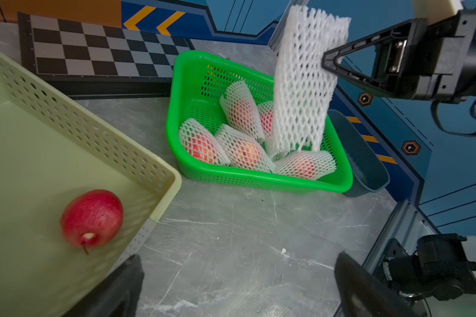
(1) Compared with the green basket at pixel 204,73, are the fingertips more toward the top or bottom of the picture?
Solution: bottom
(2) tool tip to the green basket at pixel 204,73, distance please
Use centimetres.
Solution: 40
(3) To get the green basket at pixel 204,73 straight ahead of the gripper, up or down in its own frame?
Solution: up
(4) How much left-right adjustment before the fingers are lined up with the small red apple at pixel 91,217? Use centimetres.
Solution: left by 16
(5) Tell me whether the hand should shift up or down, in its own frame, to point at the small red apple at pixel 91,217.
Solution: down
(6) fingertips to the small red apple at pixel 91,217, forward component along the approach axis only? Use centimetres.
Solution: 10
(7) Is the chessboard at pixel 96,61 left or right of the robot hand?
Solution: left
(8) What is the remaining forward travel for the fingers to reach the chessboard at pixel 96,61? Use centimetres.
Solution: 32
